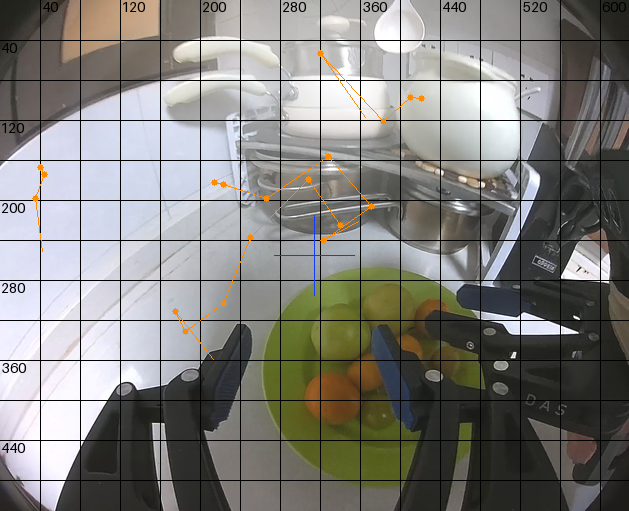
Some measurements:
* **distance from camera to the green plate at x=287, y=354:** 19.8 cm.
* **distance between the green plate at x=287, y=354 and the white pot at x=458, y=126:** 26.1 cm.
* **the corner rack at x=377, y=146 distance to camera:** 25.2 cm.
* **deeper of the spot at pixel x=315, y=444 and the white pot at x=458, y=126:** The white pot at x=458, y=126.
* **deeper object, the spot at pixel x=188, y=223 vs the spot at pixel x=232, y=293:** The spot at pixel x=188, y=223.
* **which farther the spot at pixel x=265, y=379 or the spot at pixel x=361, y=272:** The spot at pixel x=361, y=272.
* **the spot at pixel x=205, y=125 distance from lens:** 29.2 cm.
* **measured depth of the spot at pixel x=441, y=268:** 29.6 cm.
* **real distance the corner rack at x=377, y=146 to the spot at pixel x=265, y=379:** 27.0 cm.
